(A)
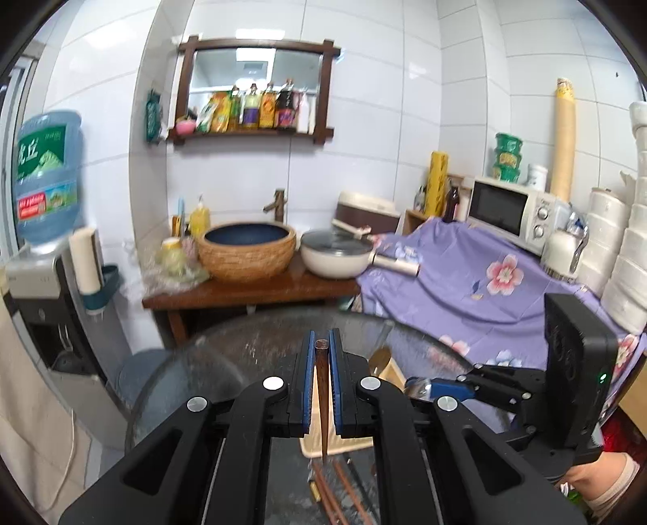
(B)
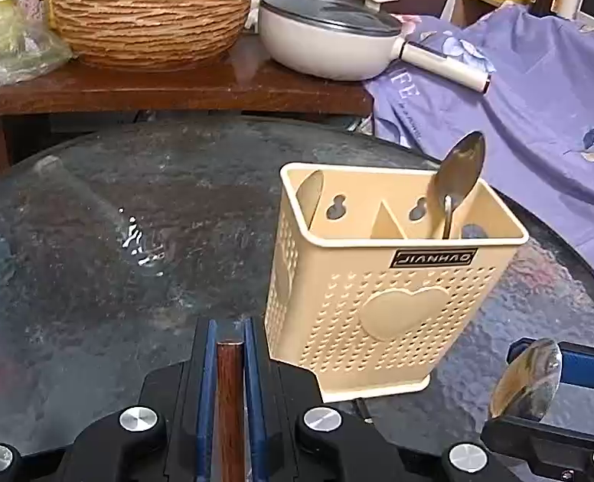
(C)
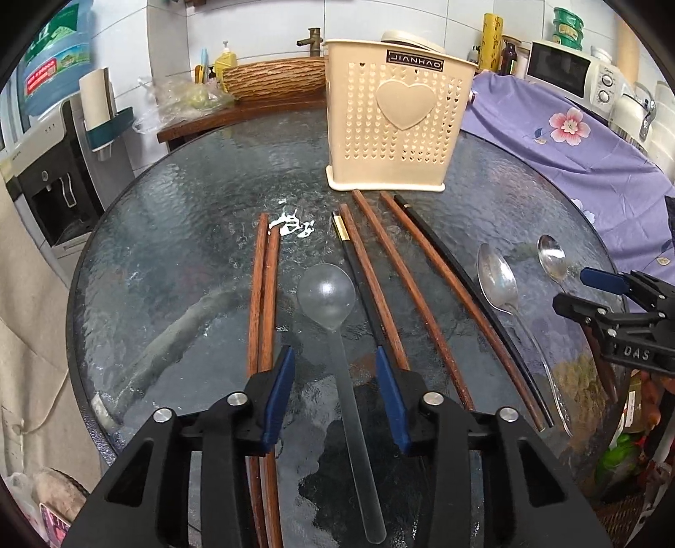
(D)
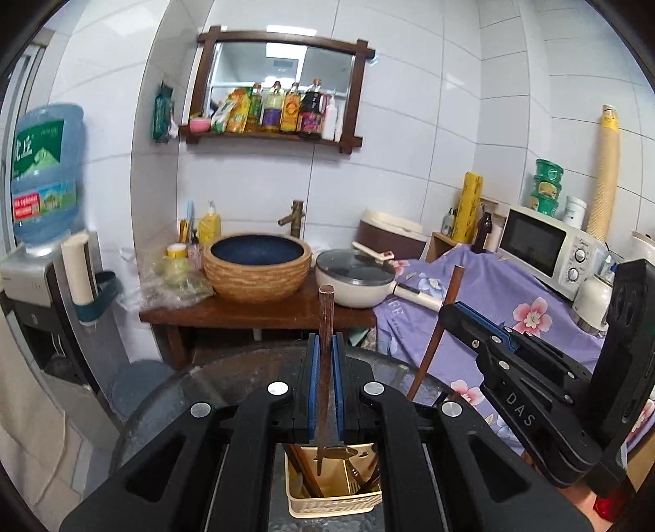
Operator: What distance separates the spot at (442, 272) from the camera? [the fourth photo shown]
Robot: approximately 1.021 m
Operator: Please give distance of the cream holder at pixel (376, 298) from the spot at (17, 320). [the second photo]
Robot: approximately 0.270 m
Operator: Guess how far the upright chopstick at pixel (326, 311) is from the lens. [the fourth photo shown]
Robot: approximately 0.110 m
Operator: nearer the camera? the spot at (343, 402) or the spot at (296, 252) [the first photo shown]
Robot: the spot at (343, 402)
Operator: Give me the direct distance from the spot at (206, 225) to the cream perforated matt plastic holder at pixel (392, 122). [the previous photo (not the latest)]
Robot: approximately 0.199 m
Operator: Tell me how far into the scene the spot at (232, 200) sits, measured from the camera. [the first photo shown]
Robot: approximately 1.069 m
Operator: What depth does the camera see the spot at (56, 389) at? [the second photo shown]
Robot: approximately 0.286 m
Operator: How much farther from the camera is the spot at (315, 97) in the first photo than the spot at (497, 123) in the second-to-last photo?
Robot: 0.385 m
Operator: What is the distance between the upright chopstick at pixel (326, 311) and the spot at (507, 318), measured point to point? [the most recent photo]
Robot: approximately 0.913 m
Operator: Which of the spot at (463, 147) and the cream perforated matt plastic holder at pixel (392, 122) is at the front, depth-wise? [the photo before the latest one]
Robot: the cream perforated matt plastic holder at pixel (392, 122)
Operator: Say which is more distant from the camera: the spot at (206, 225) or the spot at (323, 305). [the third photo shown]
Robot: the spot at (206, 225)
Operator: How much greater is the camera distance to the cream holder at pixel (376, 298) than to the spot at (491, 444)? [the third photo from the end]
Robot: approximately 0.098 m
